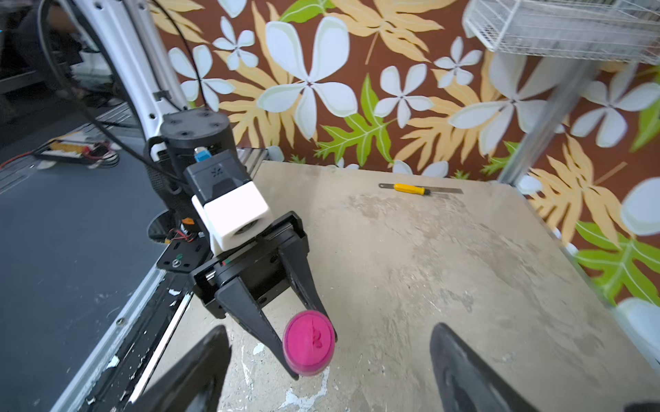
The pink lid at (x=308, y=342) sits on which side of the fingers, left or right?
left

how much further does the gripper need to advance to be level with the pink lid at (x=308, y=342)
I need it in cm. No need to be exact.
3 centimetres

